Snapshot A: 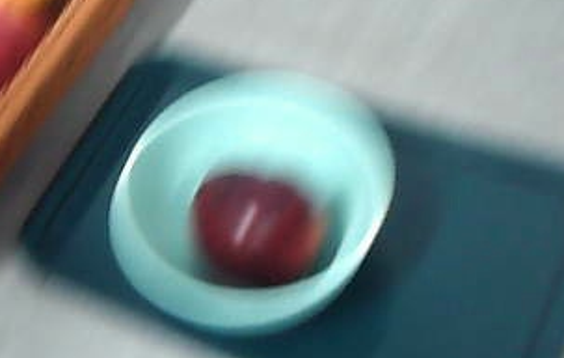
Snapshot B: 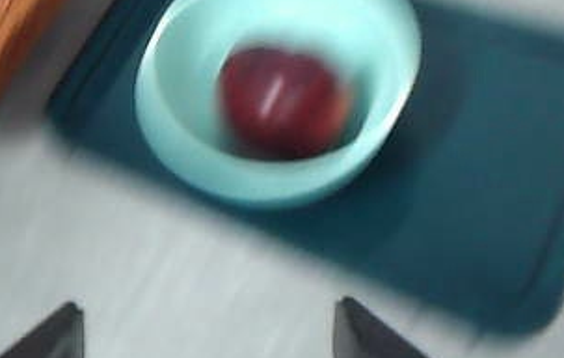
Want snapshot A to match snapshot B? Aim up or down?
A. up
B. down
B. down
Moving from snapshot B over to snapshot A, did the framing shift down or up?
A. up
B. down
A. up
